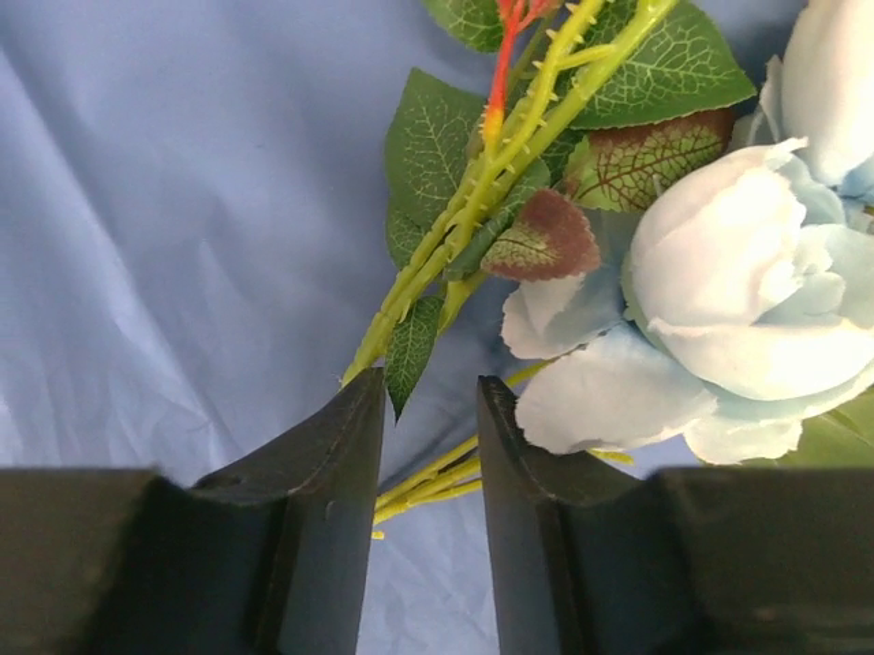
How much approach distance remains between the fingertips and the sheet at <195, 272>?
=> 0.042 metres forward.
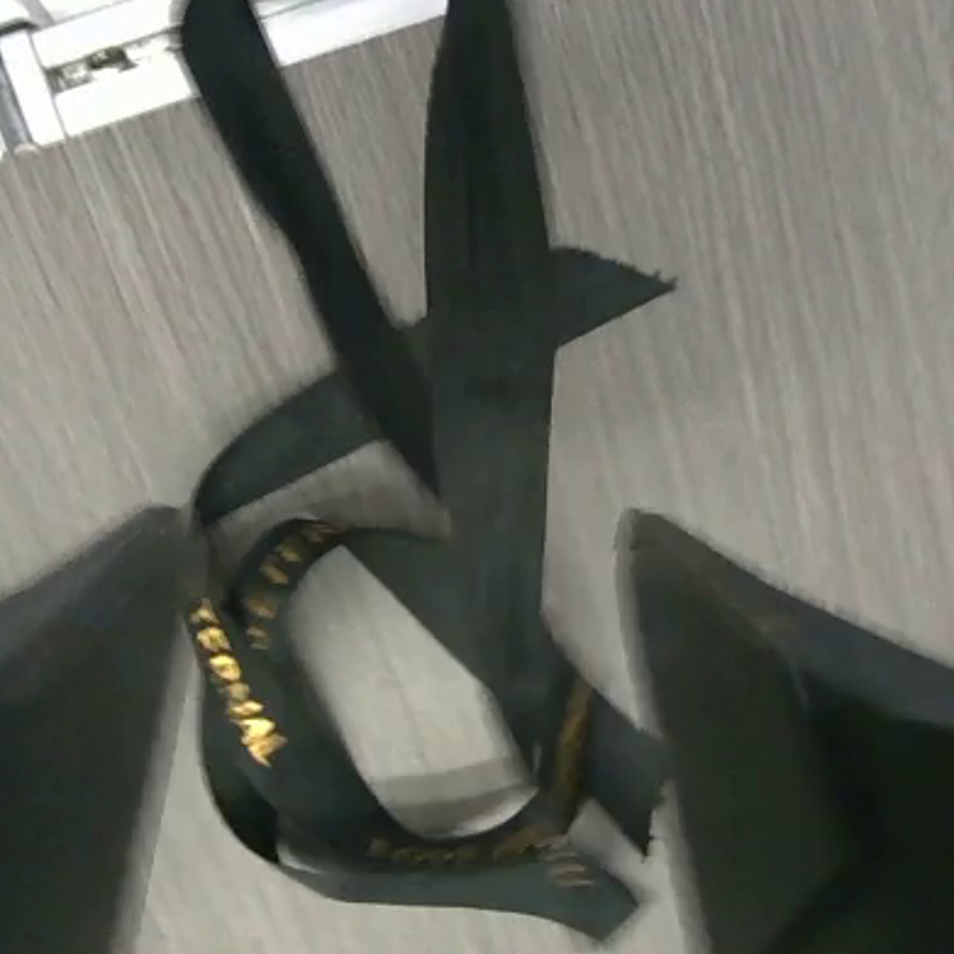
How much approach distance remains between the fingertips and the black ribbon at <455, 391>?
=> 0.097 metres forward.
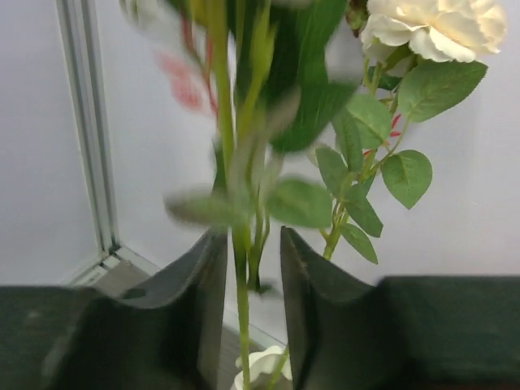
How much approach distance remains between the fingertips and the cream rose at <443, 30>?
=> 0.088 metres forward.
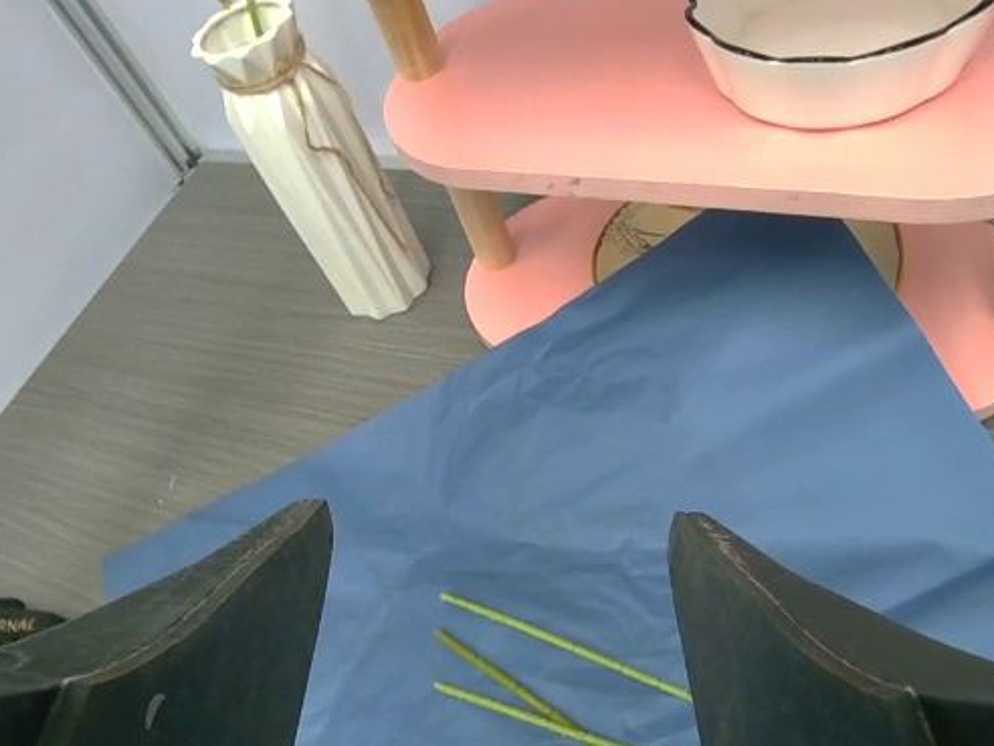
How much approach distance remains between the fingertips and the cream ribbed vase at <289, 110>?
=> 0.399 metres forward.
